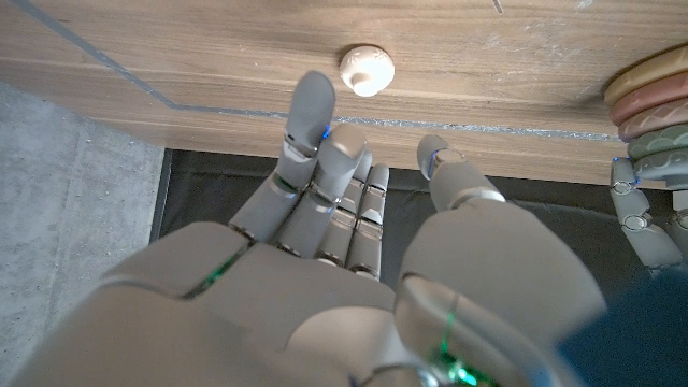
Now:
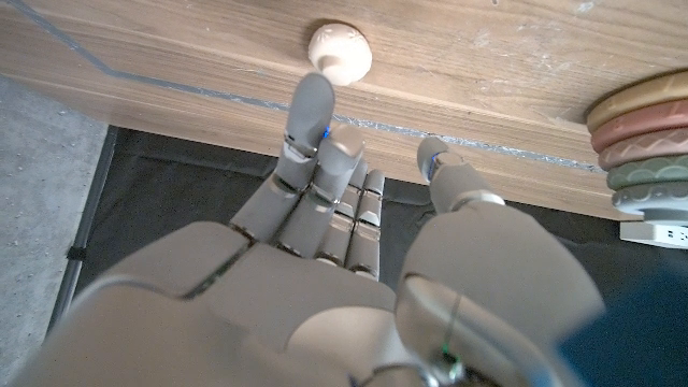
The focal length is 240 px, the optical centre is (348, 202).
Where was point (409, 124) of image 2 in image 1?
[431, 118]
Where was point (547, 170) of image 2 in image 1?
[577, 146]
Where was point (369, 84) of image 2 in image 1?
[392, 89]
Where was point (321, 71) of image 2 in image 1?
[353, 86]
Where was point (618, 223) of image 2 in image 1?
[670, 192]
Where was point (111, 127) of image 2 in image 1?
[166, 150]
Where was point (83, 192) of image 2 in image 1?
[150, 208]
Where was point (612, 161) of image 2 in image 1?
[631, 133]
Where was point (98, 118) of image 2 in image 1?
[157, 144]
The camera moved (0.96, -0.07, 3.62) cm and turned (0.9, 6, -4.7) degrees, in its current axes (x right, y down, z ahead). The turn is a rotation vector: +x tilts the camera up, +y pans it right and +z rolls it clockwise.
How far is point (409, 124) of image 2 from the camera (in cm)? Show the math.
In image 1: (431, 118)
Lens distortion: small
With the camera's turn undone = (431, 118) rotated by (-0.9, -6, 4.7) degrees = (410, 131)
Parallax in y = 131 - 124 = 7 px, too small to triangulate
Estimated depth ≈ 30.6 cm
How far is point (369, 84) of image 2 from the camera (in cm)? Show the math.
In image 1: (392, 89)
Lens distortion: small, but non-square pixels can throw off triangulation
Estimated depth ≈ 24.1 cm
